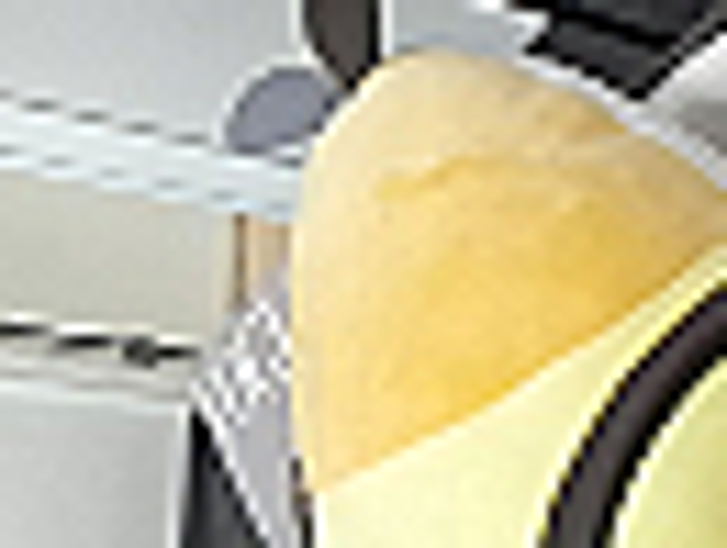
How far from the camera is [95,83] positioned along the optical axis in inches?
63.94

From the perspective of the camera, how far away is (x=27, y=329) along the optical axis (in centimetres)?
291.2

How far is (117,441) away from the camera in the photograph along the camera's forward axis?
3033 millimetres

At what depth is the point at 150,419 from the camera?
3.09 m

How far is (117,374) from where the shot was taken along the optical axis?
120.15 inches

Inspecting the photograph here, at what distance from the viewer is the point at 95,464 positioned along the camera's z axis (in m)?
2.99

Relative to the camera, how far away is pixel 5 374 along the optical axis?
2981 millimetres
